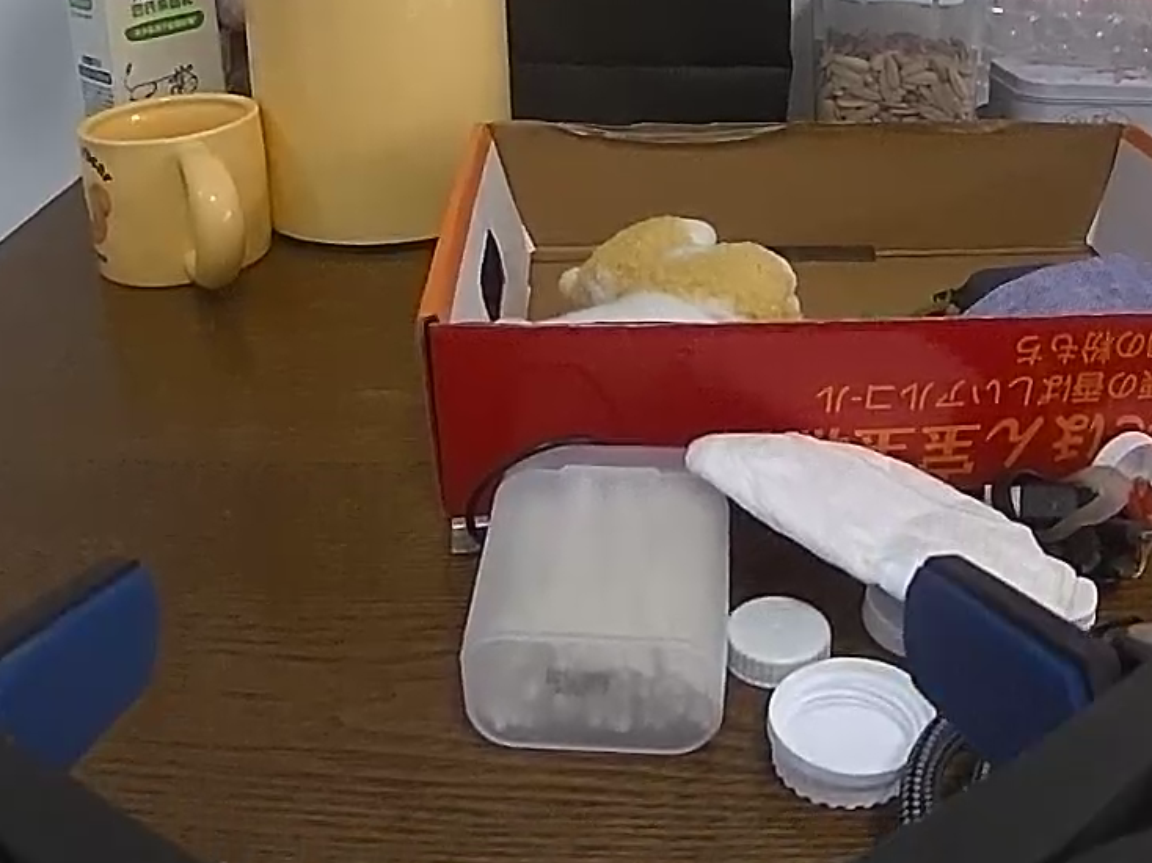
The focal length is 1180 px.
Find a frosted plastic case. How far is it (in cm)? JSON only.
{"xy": [606, 586], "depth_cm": 27.9}
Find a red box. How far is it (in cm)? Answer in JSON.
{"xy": [876, 217], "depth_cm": 56.1}
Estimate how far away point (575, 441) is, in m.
0.336
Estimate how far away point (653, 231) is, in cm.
45.5
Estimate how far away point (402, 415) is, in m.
0.439
